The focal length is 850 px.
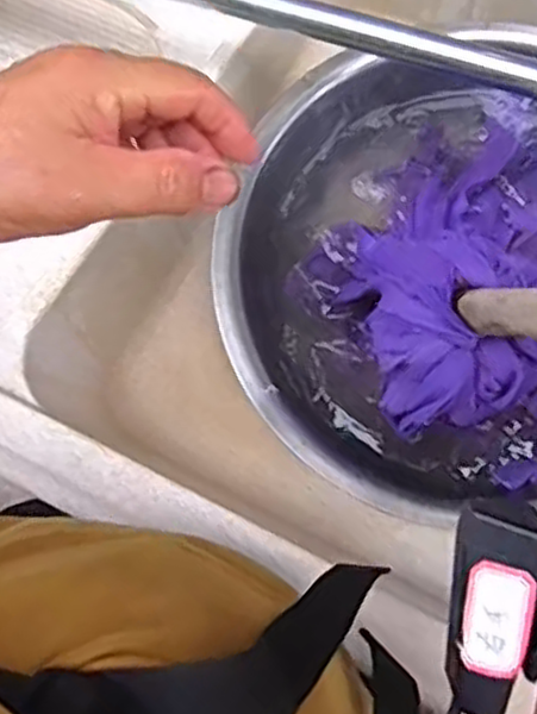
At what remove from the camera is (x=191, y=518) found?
1.718 feet

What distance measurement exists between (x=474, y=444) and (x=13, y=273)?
1.230 ft

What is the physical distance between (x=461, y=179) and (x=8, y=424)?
0.42m

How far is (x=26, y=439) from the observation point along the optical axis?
553 mm

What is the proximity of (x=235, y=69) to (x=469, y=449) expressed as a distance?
36.3cm

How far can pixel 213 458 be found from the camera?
74.0 centimetres

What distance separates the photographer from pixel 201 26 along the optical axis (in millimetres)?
763

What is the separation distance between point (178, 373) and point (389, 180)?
249 millimetres

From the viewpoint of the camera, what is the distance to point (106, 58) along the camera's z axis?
29.4 centimetres

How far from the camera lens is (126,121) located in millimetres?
304

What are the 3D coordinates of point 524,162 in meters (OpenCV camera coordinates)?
(0.228, -0.174, 0.722)

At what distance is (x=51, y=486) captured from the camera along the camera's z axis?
546 millimetres

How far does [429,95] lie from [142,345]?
0.34m

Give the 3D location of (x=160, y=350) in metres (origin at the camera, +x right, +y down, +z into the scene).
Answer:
(-0.091, -0.009, 0.753)

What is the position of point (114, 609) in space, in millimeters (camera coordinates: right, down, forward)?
(-55, 92, 338)

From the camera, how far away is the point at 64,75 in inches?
11.31

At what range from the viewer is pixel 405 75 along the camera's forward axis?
28.99 inches
